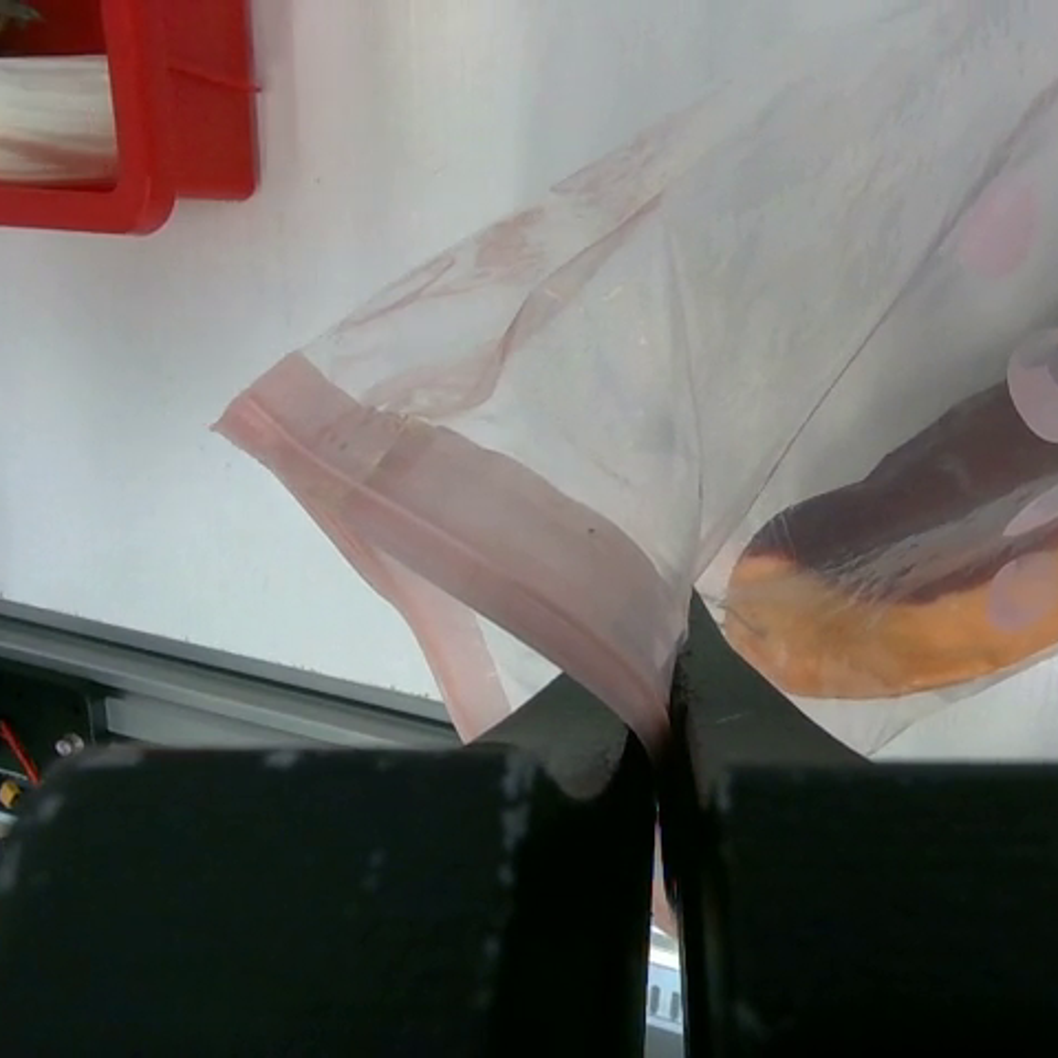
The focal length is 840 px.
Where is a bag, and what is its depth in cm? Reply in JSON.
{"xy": [942, 351], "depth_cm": 31.8}
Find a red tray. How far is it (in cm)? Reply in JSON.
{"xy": [177, 54], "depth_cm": 29.5}
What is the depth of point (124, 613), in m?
0.458
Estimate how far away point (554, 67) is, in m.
0.328
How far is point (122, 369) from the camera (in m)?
0.417
